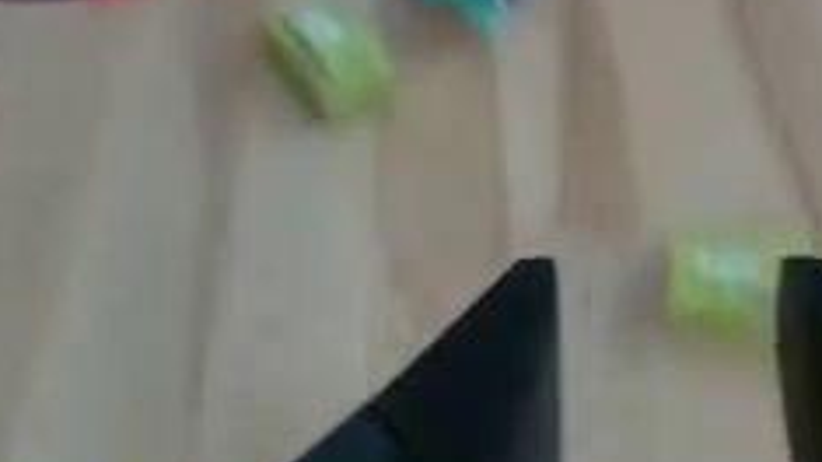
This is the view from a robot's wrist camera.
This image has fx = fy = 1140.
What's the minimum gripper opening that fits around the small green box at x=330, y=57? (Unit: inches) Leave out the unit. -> 1.3
